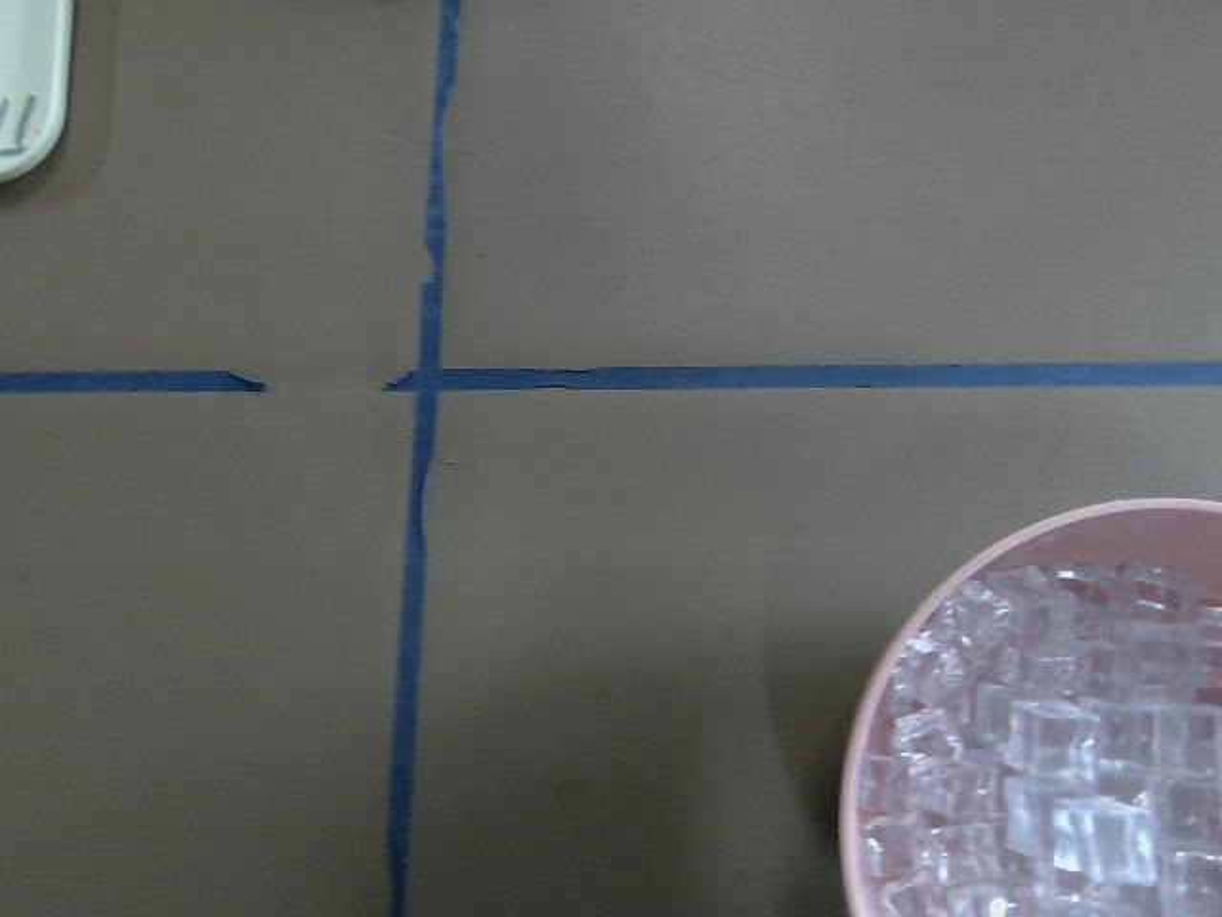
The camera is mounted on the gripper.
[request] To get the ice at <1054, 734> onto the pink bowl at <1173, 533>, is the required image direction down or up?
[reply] Up.
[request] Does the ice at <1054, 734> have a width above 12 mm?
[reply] Yes.
